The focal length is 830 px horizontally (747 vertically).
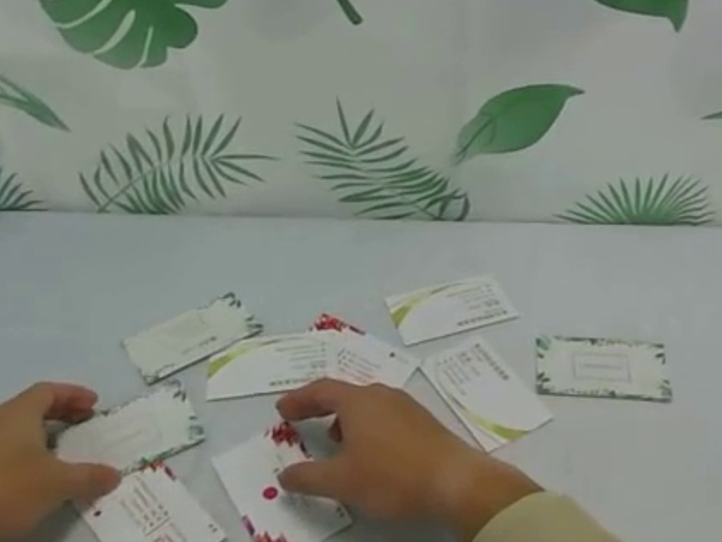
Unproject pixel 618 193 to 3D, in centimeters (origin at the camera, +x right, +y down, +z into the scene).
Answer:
(21.4, -7.1, 66.9)

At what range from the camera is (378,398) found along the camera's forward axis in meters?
0.48

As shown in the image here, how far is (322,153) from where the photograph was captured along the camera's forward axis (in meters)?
0.69

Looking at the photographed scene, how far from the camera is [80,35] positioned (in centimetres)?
61.8

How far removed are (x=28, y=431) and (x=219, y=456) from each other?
11.4 cm

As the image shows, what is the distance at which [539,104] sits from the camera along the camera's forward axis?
1.984 ft

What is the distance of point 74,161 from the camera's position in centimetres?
72.0

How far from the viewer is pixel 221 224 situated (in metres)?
0.74

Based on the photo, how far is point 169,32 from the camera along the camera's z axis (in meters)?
0.62

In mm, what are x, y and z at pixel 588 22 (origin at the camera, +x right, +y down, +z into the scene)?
(158, -192, 549)

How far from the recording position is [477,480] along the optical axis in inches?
16.70

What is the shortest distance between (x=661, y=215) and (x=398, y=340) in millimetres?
264

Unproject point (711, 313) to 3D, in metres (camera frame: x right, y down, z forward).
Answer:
(0.262, 0.036, 0.606)

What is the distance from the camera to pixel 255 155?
705mm

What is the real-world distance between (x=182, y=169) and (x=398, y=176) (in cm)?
18.6
